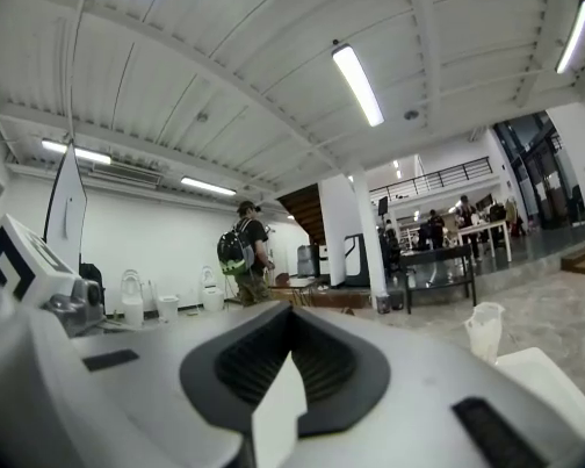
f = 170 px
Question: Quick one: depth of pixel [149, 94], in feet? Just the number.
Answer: 4.2

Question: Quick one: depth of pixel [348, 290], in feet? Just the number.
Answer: 10.4

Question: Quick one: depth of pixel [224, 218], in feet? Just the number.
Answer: 15.8

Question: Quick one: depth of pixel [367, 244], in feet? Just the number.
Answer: 9.4

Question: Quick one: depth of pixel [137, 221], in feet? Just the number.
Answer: 10.0

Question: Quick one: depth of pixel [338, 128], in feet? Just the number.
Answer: 7.8

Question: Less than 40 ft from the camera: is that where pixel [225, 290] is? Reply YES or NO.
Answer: YES

